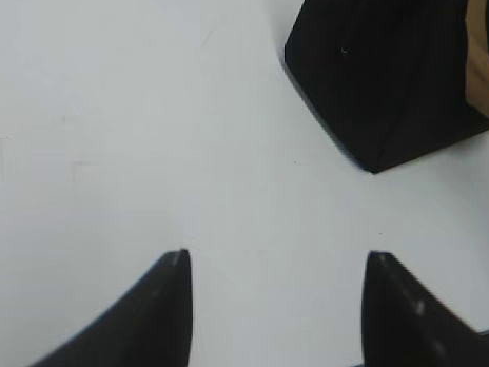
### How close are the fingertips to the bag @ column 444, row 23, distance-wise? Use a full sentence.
From the fingertips, the distance to the bag @ column 444, row 23 comes to 256 millimeters.

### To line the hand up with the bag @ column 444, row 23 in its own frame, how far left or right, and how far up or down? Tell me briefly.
You'd move 105 millimeters to the right and 33 millimeters up.

